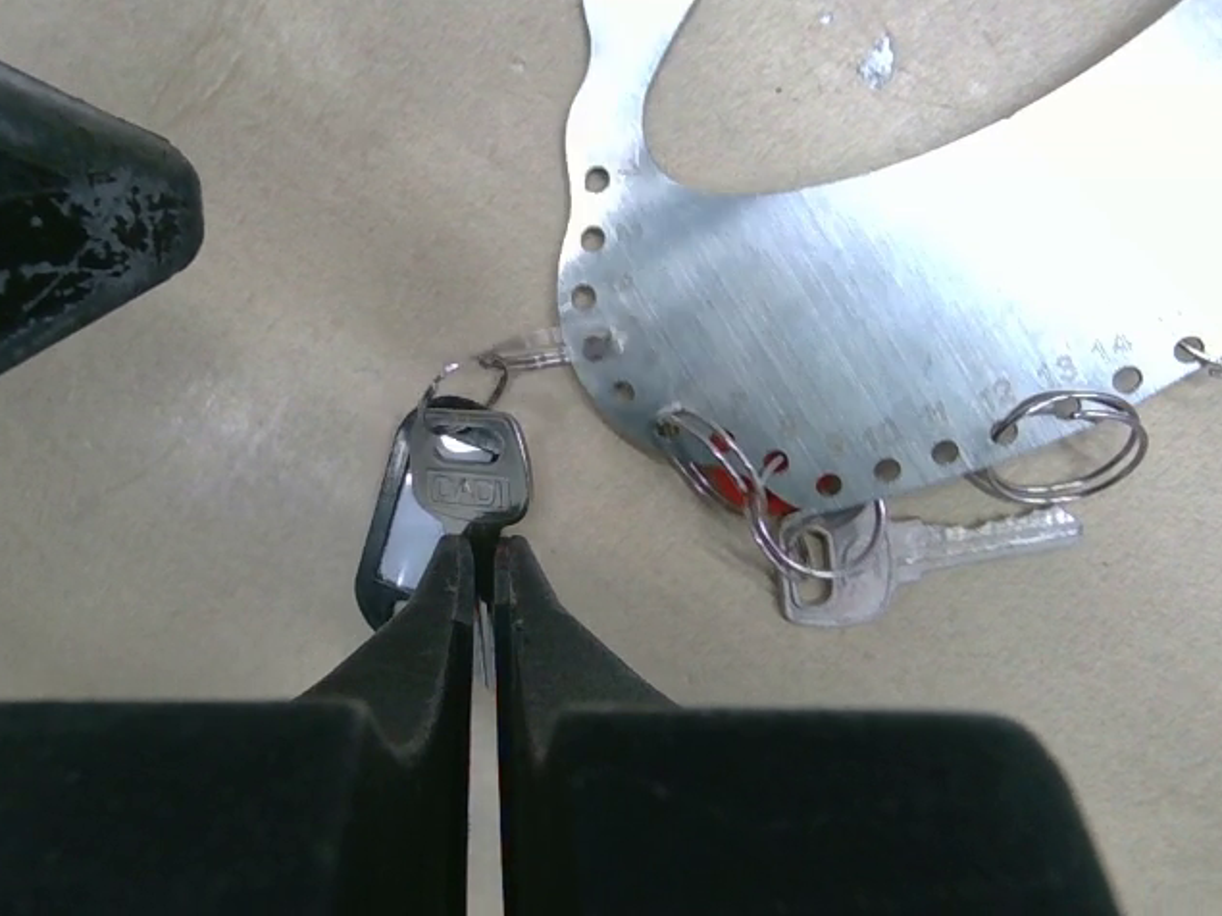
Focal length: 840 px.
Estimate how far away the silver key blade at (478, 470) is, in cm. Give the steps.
Real size ≈ 2.1 cm
Edges: (408, 470), (530, 470)
Size in the image = 530 − 408 = 122 px
Depth = focal length × real size / size in the image = 840 × 2.1 / 122 = 14.5 cm
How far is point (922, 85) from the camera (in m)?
0.133
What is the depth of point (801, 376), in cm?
14.4
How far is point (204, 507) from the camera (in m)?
0.160
